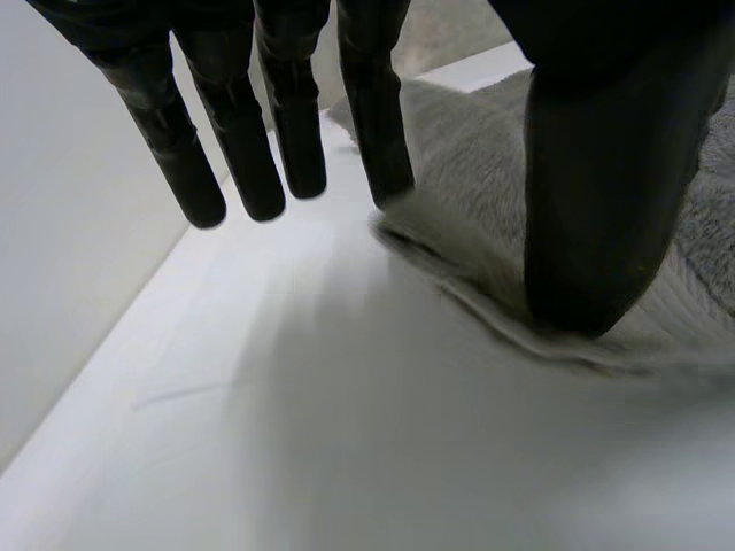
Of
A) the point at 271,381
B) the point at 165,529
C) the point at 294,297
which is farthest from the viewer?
the point at 294,297

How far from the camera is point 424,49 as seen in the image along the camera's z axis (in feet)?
2.01

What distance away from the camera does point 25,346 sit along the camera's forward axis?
0.919ft

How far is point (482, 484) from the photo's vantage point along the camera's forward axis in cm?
15.7

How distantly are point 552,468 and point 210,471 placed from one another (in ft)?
0.48

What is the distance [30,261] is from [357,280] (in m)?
0.22

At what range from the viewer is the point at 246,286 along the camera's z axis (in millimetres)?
309

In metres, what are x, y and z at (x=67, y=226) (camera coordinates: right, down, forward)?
(-0.217, -0.038, 0.321)

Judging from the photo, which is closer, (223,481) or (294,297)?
(223,481)

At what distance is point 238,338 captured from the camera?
0.884 feet

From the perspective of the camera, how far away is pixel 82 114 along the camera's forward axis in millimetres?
352

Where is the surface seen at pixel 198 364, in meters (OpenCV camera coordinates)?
(-0.101, 0.050, 0.265)

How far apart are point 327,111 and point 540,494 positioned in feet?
1.91

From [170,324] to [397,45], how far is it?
0.49 meters

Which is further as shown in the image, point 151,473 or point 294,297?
point 294,297

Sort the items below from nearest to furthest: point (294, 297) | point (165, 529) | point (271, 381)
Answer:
1. point (165, 529)
2. point (271, 381)
3. point (294, 297)

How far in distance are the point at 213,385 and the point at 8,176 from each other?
0.652 ft

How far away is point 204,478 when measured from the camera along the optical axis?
0.670 ft

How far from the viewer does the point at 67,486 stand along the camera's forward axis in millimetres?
235

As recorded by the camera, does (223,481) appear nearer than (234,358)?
Yes

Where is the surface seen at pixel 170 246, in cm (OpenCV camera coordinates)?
(-18.2, -3.0, 41.3)

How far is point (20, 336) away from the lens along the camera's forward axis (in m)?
0.28

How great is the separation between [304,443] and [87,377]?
0.617ft
